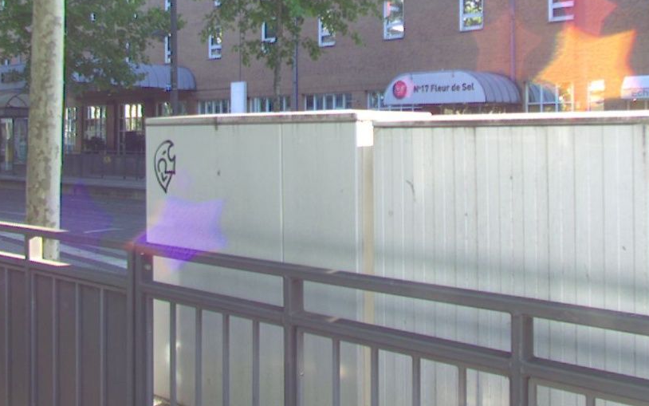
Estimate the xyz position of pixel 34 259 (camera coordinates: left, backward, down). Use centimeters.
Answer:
(350, -956, 66)

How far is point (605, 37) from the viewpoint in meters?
28.5

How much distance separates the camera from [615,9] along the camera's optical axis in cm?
2824

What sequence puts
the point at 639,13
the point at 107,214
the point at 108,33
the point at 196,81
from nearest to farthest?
the point at 107,214 → the point at 639,13 → the point at 108,33 → the point at 196,81

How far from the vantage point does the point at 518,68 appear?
30.8 metres

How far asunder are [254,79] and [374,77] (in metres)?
7.63

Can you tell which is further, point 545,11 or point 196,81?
point 196,81

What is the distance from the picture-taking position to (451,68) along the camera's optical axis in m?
32.8

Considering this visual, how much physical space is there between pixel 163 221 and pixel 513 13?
19532mm

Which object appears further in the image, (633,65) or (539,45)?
(539,45)

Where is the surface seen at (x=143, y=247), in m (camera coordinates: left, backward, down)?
(2.78, -12.13, 0.65)

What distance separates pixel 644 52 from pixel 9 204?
69.8 ft

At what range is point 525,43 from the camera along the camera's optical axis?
3062 cm

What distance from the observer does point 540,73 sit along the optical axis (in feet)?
99.4

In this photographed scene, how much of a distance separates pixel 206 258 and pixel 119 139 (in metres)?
39.5

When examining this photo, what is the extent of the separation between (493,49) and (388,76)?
5131 millimetres

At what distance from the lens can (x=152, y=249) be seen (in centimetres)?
1194

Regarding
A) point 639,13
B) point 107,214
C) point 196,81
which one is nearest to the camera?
point 107,214

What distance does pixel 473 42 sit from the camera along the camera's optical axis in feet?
105

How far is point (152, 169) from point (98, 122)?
162 feet

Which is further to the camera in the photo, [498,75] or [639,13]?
[498,75]

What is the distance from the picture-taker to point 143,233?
13.9 metres

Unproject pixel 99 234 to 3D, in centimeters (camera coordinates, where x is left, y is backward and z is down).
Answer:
(392, -1376, 53)
